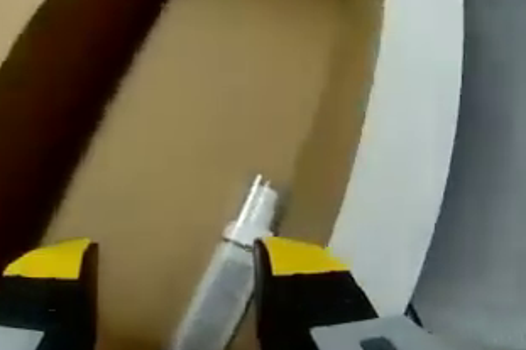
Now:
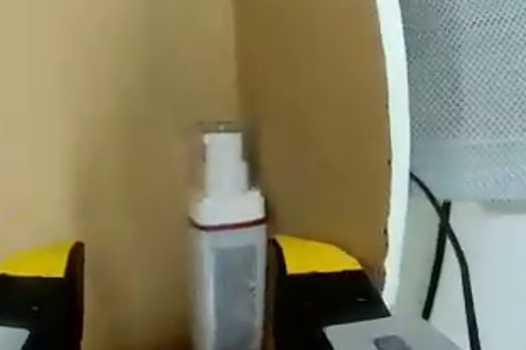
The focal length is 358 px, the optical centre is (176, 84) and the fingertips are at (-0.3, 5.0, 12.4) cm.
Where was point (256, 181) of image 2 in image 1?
[275, 226]
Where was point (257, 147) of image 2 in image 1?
[287, 205]
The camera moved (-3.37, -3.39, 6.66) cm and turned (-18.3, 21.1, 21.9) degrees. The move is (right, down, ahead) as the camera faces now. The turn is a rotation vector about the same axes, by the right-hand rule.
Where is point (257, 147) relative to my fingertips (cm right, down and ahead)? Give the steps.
In image 1: (287, 205)
Lens distortion: too large to triangulate
Depth: about 14.1 cm
Right of the camera: about 3.3 cm
Down from the camera: about 2.6 cm
From the fingertips = (right, down, depth) - fingertips = (3.3, 2.6, 14.1) - (-0.3, 5.0, 12.4) = (3.6, -2.4, 1.7) cm
Between the fingers? no
